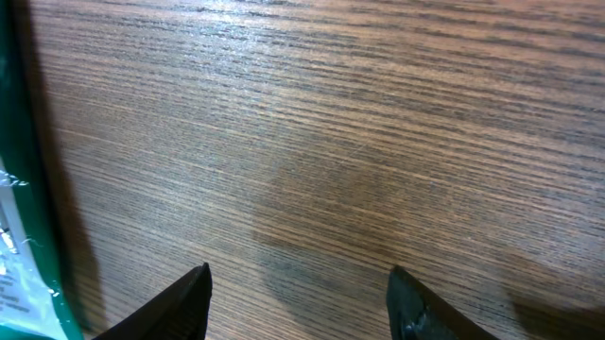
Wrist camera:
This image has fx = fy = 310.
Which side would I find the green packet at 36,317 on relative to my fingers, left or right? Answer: Left, I think.
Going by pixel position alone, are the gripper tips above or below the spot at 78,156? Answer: The gripper tips appear below the spot at 78,156 in the camera image.
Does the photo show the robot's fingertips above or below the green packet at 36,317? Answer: The robot's fingertips appear above the green packet at 36,317 in the photo.
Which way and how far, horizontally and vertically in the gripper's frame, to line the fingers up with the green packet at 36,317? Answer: It's 136 mm left and 64 mm down in the gripper's frame.
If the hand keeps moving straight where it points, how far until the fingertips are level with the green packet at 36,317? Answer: Estimated 38 mm.
